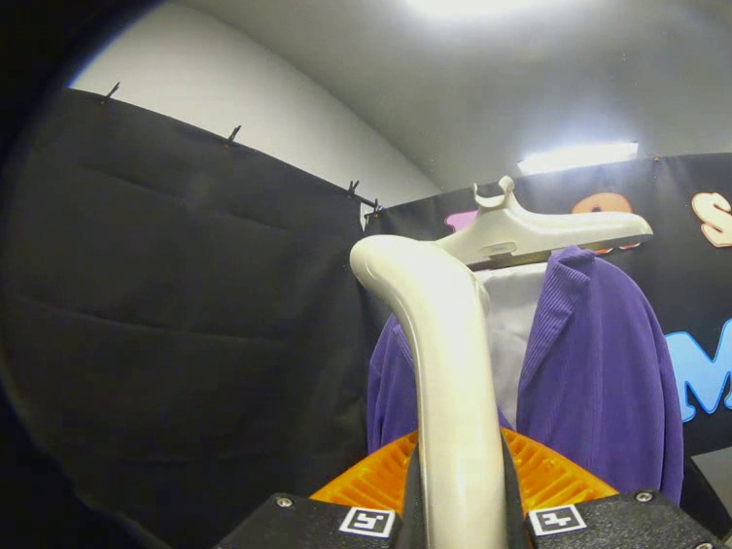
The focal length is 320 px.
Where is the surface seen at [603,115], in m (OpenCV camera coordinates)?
(1.724, -1.543, 1.709)

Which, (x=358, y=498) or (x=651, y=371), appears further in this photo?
(x=651, y=371)

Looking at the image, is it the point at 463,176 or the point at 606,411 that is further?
the point at 463,176

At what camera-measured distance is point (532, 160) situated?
251.1 centimetres

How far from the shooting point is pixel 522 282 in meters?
0.324

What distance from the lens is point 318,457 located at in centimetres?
77.4

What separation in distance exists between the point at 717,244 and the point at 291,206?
4.634 ft

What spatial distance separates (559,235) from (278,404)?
0.820 m

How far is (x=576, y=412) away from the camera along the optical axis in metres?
0.219

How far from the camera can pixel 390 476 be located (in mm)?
93

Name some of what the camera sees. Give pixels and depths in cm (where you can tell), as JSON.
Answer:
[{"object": "pale hanger", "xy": [543, 230]}, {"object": "white shirt", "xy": [509, 319], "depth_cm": 32.2}, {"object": "garment steamer", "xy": [451, 396], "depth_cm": 10.7}, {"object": "purple jacket", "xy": [598, 377], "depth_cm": 21.7}]

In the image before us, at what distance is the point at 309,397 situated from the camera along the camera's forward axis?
0.874 m

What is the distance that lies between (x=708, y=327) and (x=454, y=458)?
3.012 feet

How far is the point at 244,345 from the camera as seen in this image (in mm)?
802

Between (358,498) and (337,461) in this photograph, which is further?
(337,461)

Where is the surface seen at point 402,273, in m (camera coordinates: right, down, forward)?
(0.017, -0.001, 0.150)

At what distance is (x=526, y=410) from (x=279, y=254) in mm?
891

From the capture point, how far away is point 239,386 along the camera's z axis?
74.5 cm
